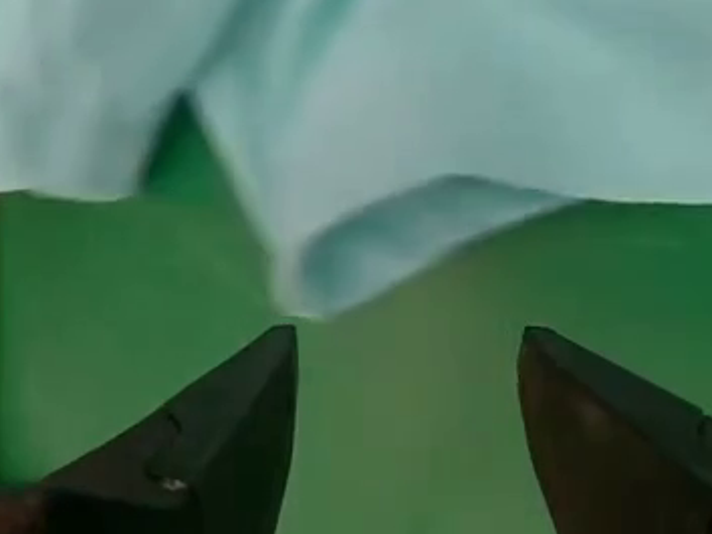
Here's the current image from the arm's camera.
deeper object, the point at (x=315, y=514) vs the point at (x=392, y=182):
The point at (x=315, y=514).
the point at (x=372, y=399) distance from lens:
0.18 metres.
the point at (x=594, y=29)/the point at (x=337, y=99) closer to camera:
The point at (x=594, y=29).
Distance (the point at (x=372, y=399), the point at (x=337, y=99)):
0.08 metres.
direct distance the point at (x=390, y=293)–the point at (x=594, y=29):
0.08 metres.
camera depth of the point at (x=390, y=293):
0.18 metres.
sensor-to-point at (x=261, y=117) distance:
0.18 metres.
